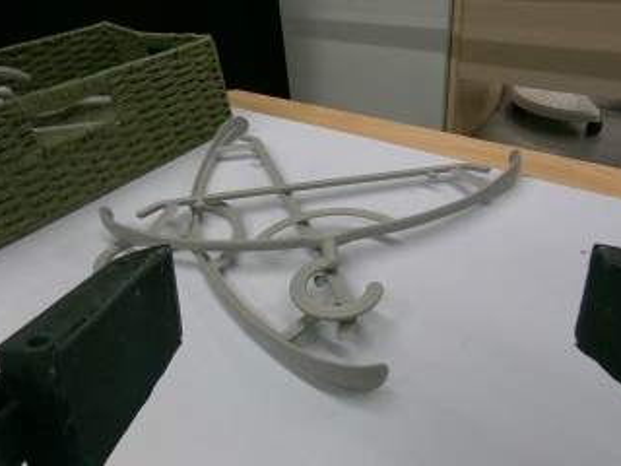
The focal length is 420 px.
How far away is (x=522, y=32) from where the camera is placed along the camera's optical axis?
1225 millimetres

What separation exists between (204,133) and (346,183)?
22.8 cm

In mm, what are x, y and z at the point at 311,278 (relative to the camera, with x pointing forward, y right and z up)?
(335, 1, -36)

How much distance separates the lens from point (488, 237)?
0.344 metres

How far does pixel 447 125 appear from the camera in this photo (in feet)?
4.998

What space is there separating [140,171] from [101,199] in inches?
2.13

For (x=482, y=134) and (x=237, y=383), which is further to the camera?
(x=482, y=134)

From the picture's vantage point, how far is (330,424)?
23.8 cm

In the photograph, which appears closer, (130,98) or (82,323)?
(82,323)

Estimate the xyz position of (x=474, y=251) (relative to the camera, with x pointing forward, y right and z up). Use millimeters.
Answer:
(333, 133, -15)

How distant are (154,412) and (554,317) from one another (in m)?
0.264

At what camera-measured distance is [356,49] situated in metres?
1.574

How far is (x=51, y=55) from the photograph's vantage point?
622 millimetres

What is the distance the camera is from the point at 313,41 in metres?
1.666

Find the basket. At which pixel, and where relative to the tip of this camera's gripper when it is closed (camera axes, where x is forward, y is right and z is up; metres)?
[47,185], offset (0.320, -0.275, 0.056)

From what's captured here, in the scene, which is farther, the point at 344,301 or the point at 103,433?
the point at 344,301

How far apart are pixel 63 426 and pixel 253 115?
59.0 cm

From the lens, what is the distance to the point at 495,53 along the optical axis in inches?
51.35
